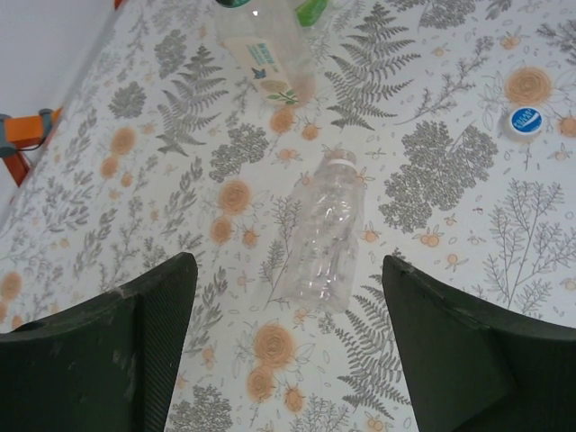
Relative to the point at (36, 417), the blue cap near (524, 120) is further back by 270 mm.
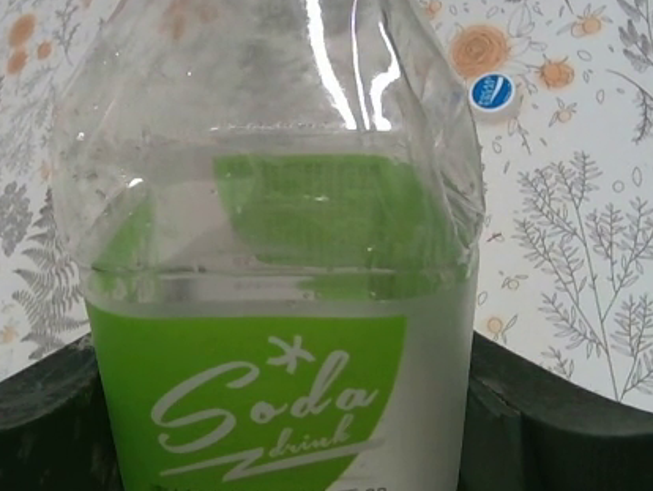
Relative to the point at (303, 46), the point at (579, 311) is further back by 284 mm.
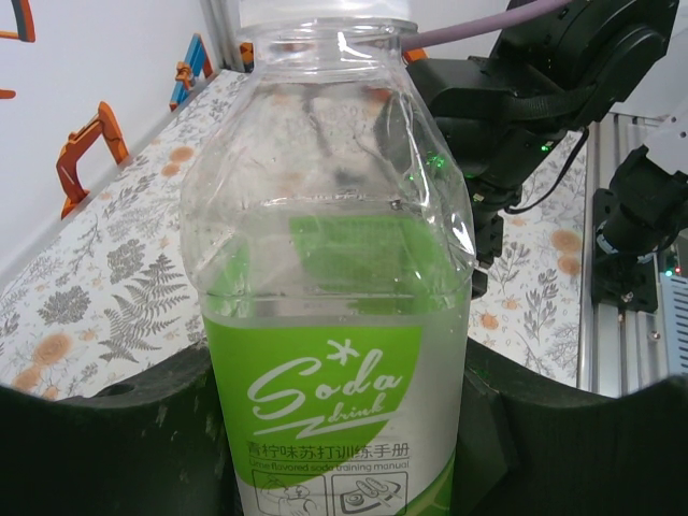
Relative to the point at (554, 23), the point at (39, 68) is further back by 333 mm.
